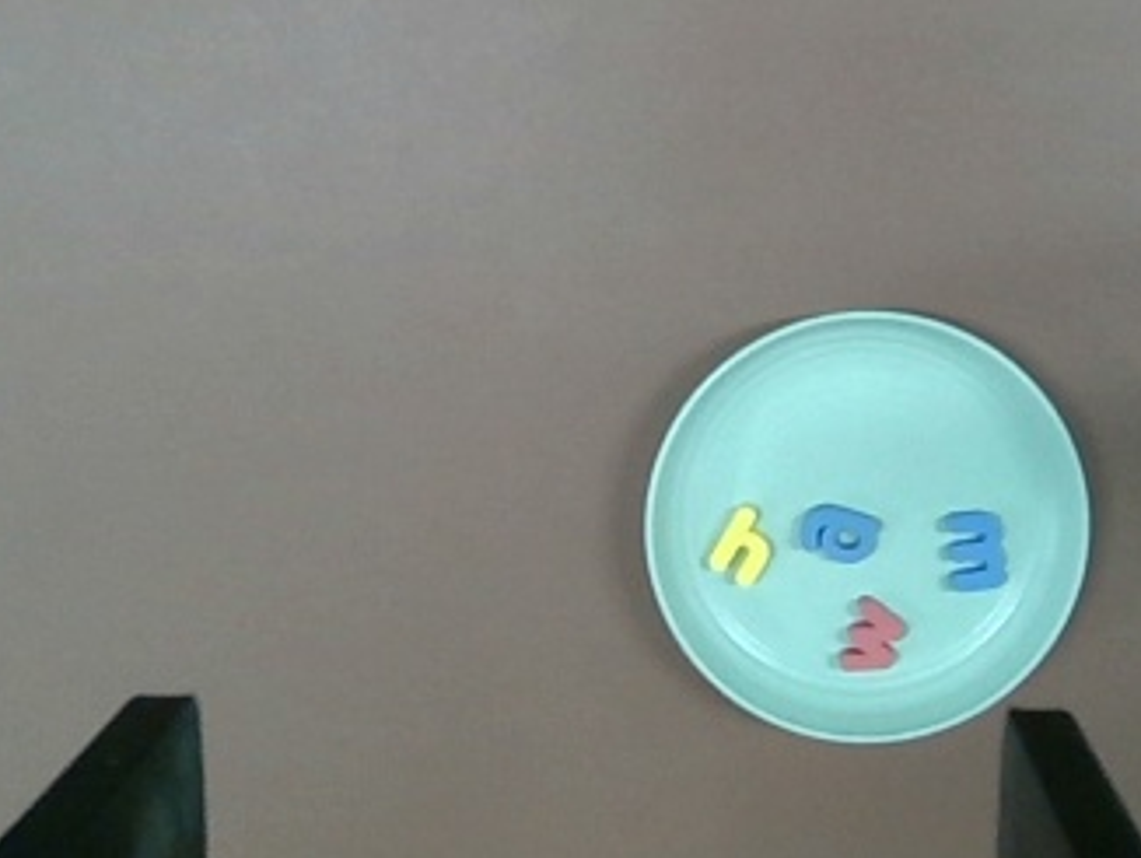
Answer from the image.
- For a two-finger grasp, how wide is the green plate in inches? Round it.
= 8
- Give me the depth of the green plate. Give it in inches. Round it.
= 25
